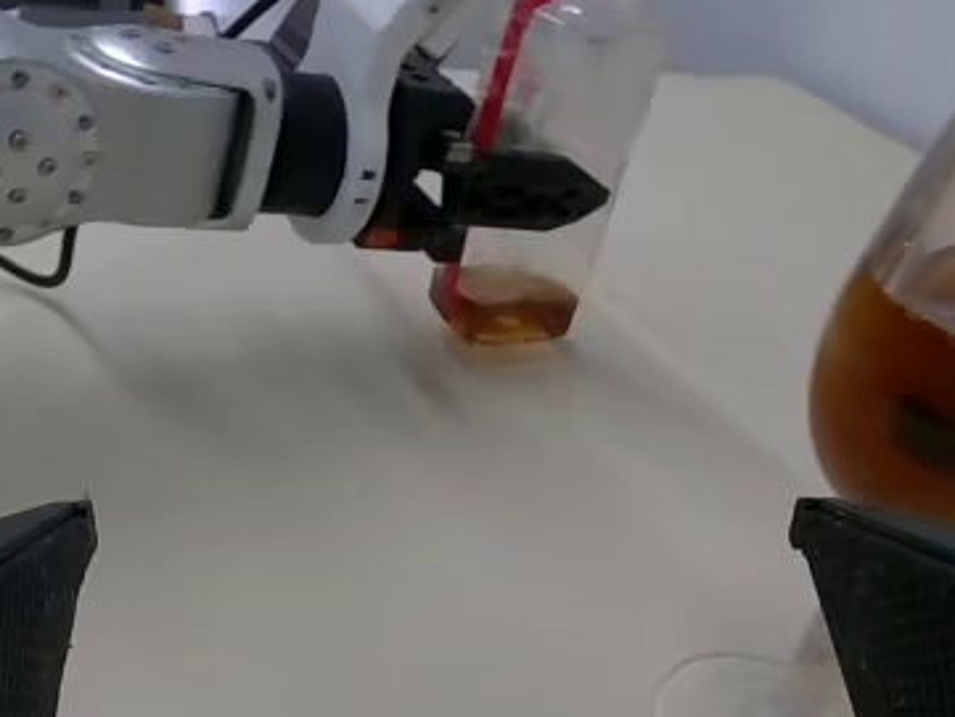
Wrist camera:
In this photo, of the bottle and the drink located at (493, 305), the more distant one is the drink.
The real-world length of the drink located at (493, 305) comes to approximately 61 mm.
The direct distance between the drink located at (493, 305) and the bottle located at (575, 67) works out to 104 mm.
